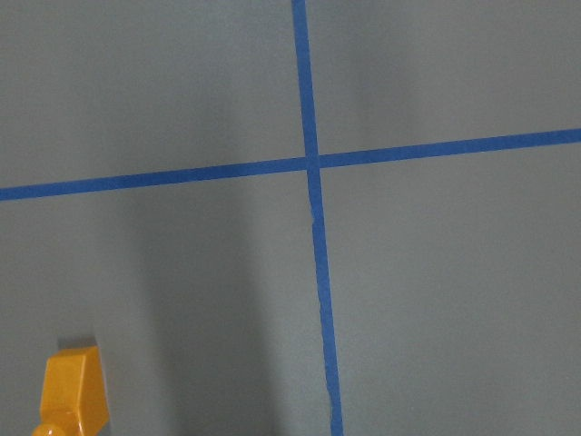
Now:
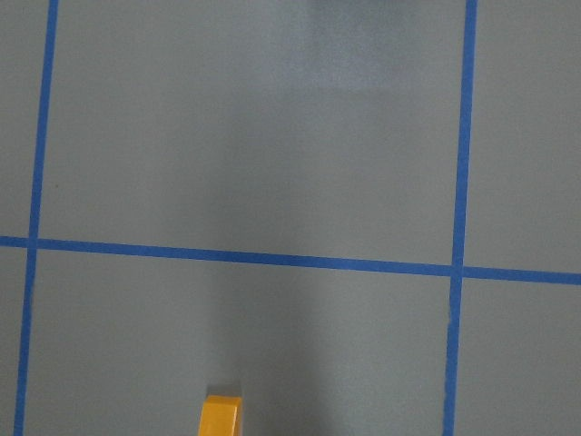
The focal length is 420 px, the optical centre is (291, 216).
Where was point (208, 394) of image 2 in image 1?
[59, 349]
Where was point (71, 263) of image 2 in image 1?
out of view
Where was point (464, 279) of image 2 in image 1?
[321, 170]
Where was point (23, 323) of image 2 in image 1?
out of view
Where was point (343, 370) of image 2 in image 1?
[204, 296]
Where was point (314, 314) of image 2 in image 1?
[161, 240]
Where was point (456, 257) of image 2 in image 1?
[309, 147]
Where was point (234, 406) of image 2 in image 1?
[82, 359]
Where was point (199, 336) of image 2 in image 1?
[36, 287]
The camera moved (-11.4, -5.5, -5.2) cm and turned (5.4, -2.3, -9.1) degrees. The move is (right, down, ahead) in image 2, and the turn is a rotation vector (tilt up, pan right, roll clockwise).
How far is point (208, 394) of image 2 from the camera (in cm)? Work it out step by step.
Same point in image 1: (59, 349)
Lens distortion: small
Without the rotation = (59, 349) rotated by (-5.4, 2.3, 9.1) degrees = (53, 352)
Shift in x = 53 - 208 = -155 px
Pixels from centre = 53 - 291 = -238 px
Depth = (focal length × move right - pixels from centre × move ahead) / shift = (420 × (-11.4) - (-238) × (-5.2)) / (-155) = (-4788 - 1237.6) / (-155) = -6025.6 / (-155) = 38.9 cm
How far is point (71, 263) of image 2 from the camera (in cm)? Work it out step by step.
Same point in image 1: out of view, so can't triangulate
Estimated depth ≈ 40.3 cm
